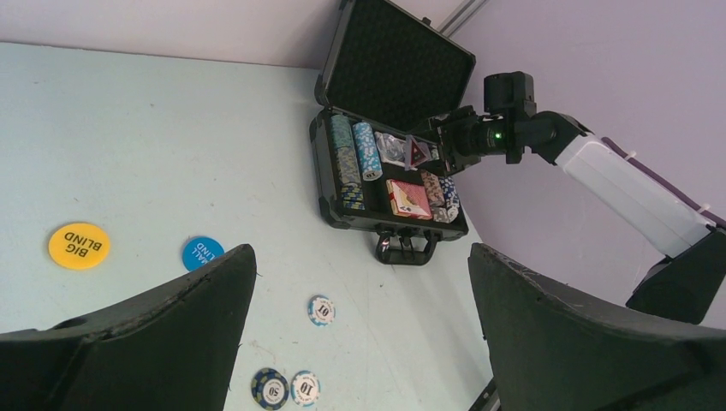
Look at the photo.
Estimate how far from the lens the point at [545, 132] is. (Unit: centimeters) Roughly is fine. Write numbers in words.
Forty-nine centimetres.

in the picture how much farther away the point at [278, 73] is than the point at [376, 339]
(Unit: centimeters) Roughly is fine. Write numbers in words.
Thirteen centimetres.

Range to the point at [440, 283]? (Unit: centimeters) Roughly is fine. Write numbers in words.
Seventy-one centimetres.

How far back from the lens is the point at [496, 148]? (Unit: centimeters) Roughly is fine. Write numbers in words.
Fifty-six centimetres.

